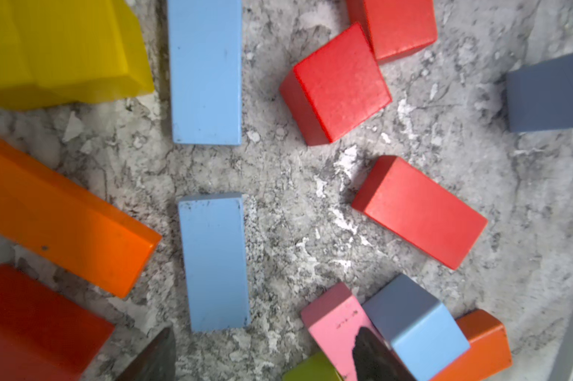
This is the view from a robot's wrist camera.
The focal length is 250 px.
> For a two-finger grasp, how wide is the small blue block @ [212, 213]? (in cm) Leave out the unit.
2.7
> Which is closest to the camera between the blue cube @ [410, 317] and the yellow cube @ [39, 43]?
yellow cube
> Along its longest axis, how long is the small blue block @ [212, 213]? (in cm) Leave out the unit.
5.9
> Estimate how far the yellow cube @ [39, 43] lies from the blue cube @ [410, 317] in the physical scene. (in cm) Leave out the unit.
17.1
